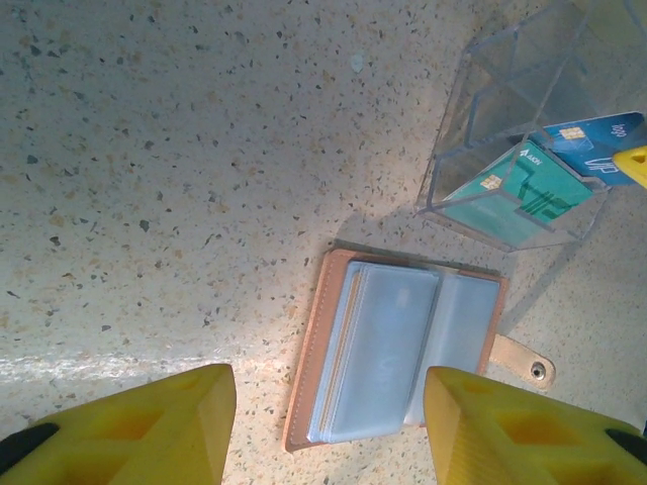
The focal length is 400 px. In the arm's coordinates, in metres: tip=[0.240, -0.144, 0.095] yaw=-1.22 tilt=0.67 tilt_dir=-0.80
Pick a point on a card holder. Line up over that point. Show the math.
Card holder: pixel (394, 344)
Spot straight below the gripper: (208, 288)
Offset right in the picture ≈ 0.095 m
Offset up in the picture ≈ -0.046 m
Picture right, in the arm's axes = (cos(yaw), sin(yaw)) = (cos(-1.22), sin(-1.22)) = (0.344, -0.939)
Picture up, in the arm's axes = (-sin(yaw), cos(yaw)) = (0.939, 0.344)
Move = offset right * picture right + offset up * picture up = 0.095 * (0.344, -0.939) + (-0.046) * (0.939, 0.344) = (-0.011, -0.105) m
Target = tip + move = (0.240, -0.144) + (-0.011, -0.105) = (0.229, -0.249) m
Distance to move = sqrt((-0.011)^2 + (-0.105)^2) = 0.106 m
Already lined up (within 0.02 m)? 0.106 >= 0.02, so no
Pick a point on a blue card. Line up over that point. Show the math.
Blue card: pixel (591, 141)
Spot straight below the gripper: (208, 288)
Offset right in the picture ≈ 0.164 m
Offset up in the picture ≈ 0.059 m
Picture right, in the arm's axes = (cos(yaw), sin(yaw)) = (cos(-1.22), sin(-1.22)) = (0.344, -0.939)
Picture up, in the arm's axes = (-sin(yaw), cos(yaw)) = (0.939, 0.344)
Move = offset right * picture right + offset up * picture up = 0.164 * (0.344, -0.939) + 0.059 * (0.939, 0.344) = (0.112, -0.134) m
Target = tip + move = (0.240, -0.144) + (0.112, -0.134) = (0.352, -0.278) m
Distance to move = sqrt(0.112^2 + (-0.134)^2) = 0.175 m
Already lined up (within 0.02 m)? 0.175 >= 0.02, so no
